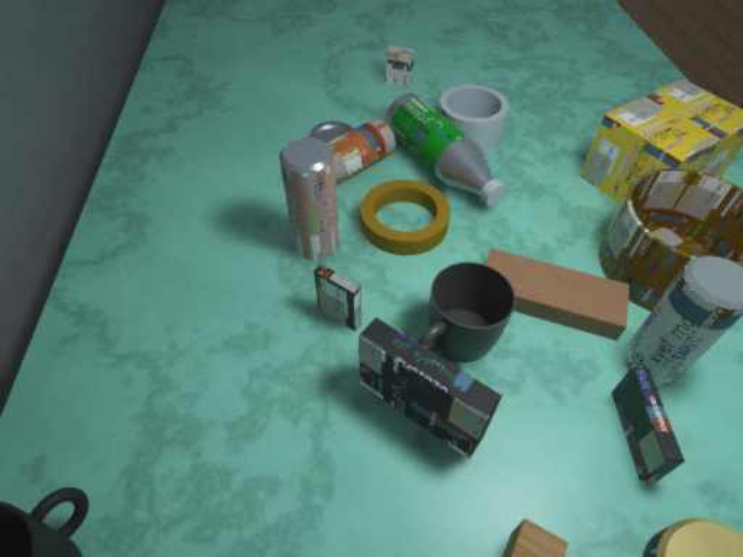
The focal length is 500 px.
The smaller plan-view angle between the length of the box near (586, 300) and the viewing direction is 70 deg.
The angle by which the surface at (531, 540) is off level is 0 deg.
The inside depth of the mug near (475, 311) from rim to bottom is 6.7 cm.
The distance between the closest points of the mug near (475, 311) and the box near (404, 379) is 1.0 cm.
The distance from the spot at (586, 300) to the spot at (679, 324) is 10.6 cm.
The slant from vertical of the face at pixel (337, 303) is 0 deg.
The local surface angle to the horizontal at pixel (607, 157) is 90 deg.
